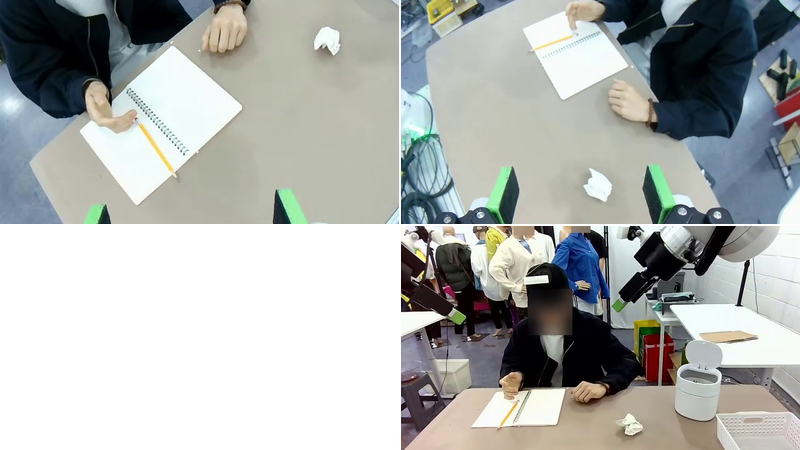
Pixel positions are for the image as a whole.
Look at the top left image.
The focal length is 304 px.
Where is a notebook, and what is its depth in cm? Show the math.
Location: (164, 122)
Edges: (108, 170), (209, 76)
Size in the image = sqrt((209 - 108)**2 + (170 - 76)**2) = 138 px
Real size ~ 28.0 cm
Distance = focal length * real size / size in the image = 304 * 28.0 / 138 = 61.7 cm
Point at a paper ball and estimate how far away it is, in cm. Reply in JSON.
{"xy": [328, 38], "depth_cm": 55.4}
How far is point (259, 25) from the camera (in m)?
0.63
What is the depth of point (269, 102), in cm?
57.1
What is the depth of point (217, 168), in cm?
55.5
